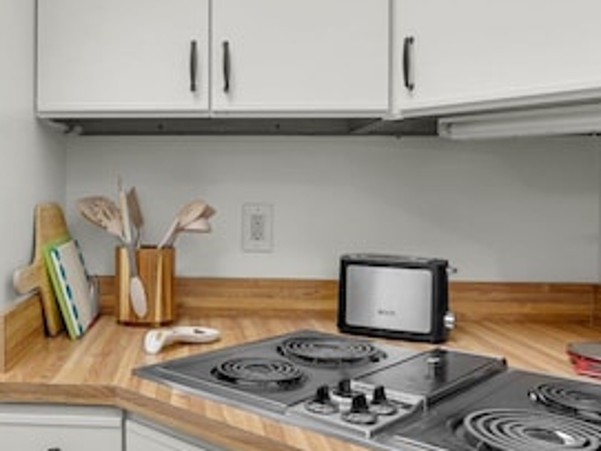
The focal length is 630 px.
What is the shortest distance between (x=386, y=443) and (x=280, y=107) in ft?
2.73

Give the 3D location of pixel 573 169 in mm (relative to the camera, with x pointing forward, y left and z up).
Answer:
(1938, -710, 157)

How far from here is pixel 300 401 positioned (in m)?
1.07

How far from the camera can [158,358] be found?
129cm

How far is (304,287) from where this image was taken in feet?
6.04

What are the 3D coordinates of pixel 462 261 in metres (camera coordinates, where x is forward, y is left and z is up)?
(1.91, -0.42, -0.09)

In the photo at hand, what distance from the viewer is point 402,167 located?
6.19 feet

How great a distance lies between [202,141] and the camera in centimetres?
179

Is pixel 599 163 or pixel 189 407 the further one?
pixel 599 163

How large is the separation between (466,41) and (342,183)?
57 cm

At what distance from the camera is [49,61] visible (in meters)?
1.42

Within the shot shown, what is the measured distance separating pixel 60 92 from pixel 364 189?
887mm

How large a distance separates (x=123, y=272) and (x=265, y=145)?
55cm

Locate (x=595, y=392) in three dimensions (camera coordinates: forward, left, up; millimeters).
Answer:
(1237, -479, -279)

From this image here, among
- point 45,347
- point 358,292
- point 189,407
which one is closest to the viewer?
point 189,407

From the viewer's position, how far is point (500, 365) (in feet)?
4.55

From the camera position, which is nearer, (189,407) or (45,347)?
(189,407)

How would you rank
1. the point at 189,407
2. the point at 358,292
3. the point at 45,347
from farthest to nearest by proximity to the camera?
the point at 358,292 > the point at 45,347 > the point at 189,407

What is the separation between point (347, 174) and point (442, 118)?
0.32m

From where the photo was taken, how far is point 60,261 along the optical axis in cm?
141

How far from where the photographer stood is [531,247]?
6.35ft

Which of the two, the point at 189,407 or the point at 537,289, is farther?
the point at 537,289

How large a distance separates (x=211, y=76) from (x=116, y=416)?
2.61ft
